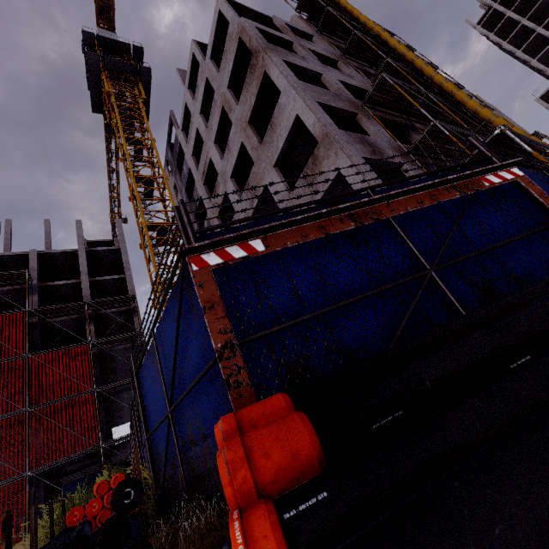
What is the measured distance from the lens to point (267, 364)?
206cm

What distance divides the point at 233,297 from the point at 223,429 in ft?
3.71

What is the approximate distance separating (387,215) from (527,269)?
1.65m

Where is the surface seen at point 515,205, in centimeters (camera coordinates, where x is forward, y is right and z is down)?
(327, 287, -82)

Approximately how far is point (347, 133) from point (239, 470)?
13.0m

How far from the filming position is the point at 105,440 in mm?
21391

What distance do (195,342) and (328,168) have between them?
10.5m

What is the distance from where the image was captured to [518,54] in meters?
57.5

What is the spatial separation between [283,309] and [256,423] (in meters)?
1.09

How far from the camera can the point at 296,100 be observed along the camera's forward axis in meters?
12.6

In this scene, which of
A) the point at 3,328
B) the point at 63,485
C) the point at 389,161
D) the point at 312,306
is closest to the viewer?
the point at 312,306

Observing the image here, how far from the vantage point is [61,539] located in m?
3.18

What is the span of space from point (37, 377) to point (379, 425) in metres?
27.3

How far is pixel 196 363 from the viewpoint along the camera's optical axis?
2754mm

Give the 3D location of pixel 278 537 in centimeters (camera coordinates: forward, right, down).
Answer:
(87, 1, 83)

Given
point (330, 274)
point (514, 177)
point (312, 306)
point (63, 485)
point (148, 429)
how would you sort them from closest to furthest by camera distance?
point (312, 306) → point (330, 274) → point (514, 177) → point (148, 429) → point (63, 485)

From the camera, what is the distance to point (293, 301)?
2.37 m

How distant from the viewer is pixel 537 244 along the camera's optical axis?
2.98 metres

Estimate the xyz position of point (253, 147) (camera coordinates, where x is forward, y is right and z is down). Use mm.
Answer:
(16234, -1243, -7534)

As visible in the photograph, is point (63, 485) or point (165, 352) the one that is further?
point (63, 485)

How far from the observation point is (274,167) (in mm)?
14812

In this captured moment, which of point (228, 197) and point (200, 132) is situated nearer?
point (228, 197)

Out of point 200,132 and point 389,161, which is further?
point 200,132
